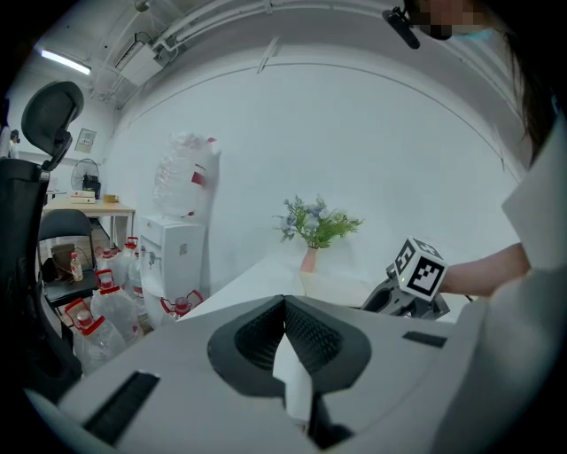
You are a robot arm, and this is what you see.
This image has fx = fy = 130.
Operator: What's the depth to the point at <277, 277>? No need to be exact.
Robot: 50 cm, roughly.
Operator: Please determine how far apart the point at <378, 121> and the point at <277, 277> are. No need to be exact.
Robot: Roughly 101 cm.
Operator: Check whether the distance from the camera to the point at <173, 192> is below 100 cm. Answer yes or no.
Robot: yes
